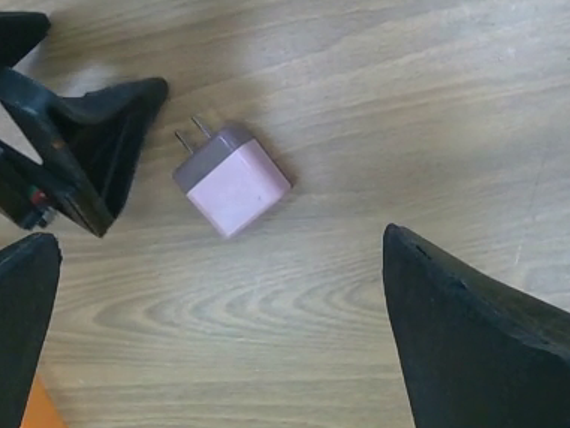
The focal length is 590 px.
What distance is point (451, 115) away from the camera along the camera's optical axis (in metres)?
0.280

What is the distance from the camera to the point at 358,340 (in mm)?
318

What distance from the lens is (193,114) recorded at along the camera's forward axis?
0.312 metres

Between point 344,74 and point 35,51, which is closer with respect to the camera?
point 344,74

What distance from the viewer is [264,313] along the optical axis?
0.328 m

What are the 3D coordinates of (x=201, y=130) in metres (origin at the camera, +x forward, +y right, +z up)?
(0.313, -0.045, 0.045)

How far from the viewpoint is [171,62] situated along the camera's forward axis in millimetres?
308

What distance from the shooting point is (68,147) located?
213 millimetres

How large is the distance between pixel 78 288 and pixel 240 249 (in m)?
0.109

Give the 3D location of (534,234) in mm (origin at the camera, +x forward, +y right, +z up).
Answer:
(284, 115, -9)

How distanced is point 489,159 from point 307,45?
0.102m

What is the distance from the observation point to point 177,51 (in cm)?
30.6

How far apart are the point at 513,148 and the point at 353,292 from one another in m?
0.105

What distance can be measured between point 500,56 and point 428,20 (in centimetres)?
3.6

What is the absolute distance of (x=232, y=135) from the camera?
0.285 meters

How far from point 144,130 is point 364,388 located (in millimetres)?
177

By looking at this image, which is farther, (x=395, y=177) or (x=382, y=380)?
(x=382, y=380)

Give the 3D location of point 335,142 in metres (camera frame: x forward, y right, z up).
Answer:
(0.297, 0.025, 0.036)

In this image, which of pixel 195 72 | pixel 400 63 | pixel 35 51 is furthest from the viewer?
pixel 35 51

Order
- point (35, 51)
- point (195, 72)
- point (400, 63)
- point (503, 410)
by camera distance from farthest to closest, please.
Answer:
point (35, 51), point (195, 72), point (400, 63), point (503, 410)

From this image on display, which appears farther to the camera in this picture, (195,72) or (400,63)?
(195,72)

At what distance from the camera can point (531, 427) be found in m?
0.079

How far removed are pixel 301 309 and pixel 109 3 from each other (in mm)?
195
